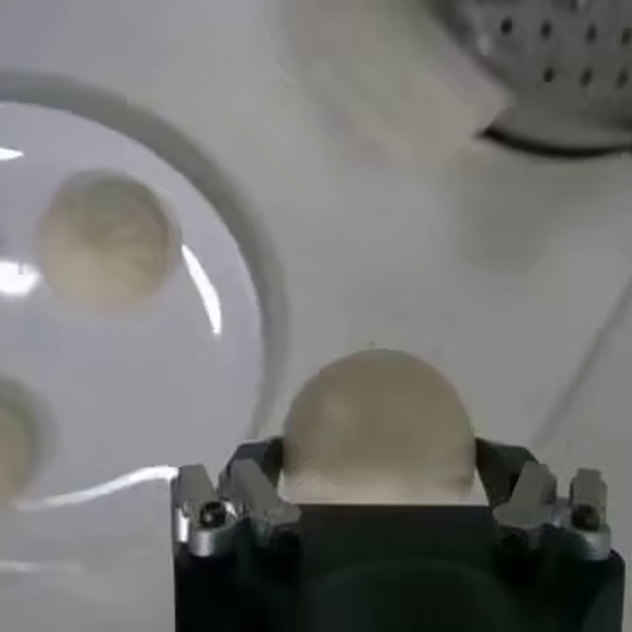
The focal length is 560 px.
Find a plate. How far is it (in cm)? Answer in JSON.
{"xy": [138, 378], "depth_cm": 44.0}
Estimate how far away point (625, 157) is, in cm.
52.7
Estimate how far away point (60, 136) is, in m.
0.376
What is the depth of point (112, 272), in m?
0.415
